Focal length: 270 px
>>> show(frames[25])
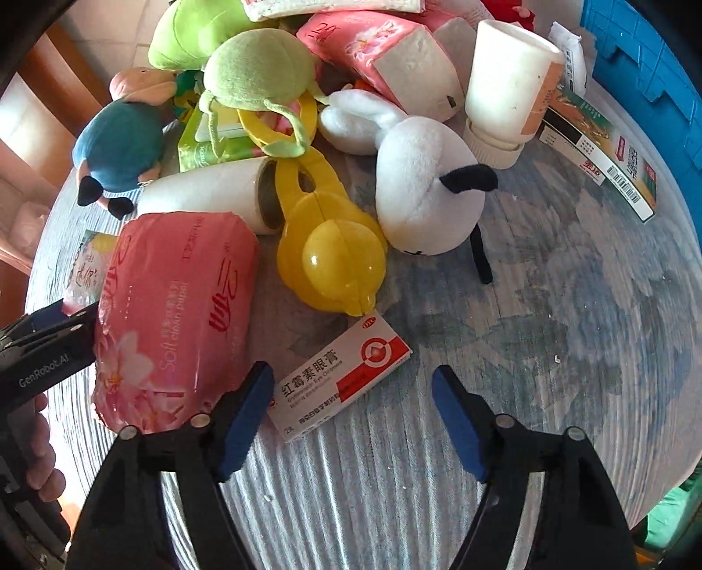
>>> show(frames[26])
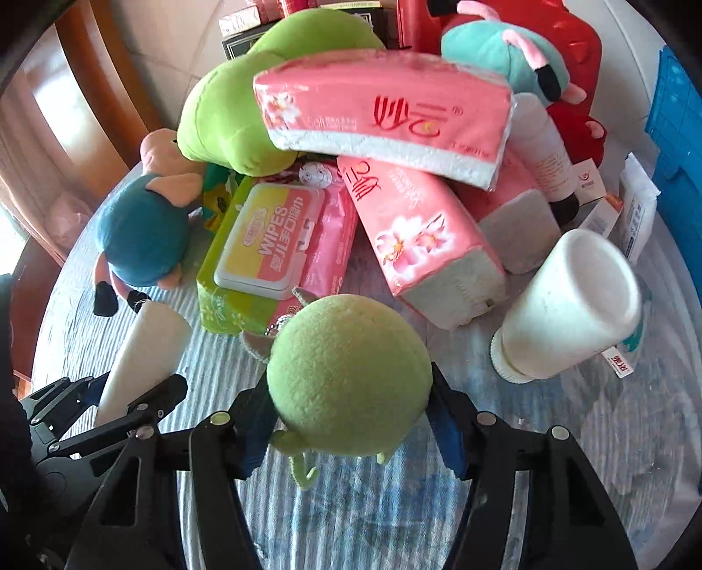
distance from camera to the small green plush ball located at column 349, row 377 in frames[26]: 8.0 cm
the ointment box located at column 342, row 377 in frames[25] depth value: 11.5 cm
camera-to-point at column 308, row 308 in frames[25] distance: 14.4 cm
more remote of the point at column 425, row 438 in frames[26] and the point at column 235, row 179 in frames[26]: the point at column 235, row 179 in frames[26]
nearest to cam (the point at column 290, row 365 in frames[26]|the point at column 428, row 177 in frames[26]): the point at column 290, row 365 in frames[26]
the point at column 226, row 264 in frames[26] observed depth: 16.1 cm
